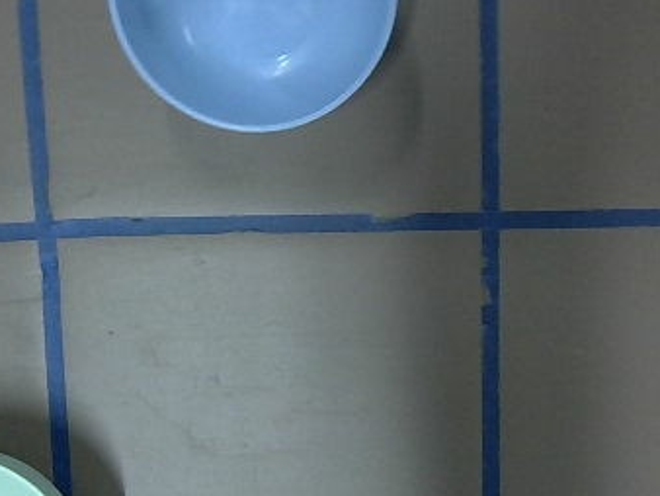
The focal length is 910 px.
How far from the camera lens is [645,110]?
1.591ft

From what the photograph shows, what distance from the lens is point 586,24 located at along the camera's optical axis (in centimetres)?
48.1

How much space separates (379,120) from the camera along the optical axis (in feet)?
1.59

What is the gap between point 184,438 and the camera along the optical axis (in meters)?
0.50

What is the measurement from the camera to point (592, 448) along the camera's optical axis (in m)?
0.50

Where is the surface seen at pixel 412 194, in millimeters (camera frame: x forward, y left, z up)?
(490, -45, 29)

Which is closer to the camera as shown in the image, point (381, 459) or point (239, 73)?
point (239, 73)

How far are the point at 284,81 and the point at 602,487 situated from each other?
28.6cm

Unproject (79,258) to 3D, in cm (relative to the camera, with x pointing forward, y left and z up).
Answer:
(49.4, 13.7, -0.6)

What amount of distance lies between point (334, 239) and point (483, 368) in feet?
0.36

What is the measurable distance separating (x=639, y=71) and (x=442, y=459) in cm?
23.6

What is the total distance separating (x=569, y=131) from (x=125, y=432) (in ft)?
0.96

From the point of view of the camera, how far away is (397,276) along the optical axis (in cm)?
49.4

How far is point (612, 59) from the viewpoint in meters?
0.48

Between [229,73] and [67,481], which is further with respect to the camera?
[67,481]

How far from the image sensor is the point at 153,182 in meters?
0.49

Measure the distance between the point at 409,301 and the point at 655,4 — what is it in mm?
202

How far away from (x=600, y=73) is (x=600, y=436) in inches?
7.83

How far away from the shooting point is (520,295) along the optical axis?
1.625ft

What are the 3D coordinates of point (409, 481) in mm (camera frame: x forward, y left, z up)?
(506, -45, -132)
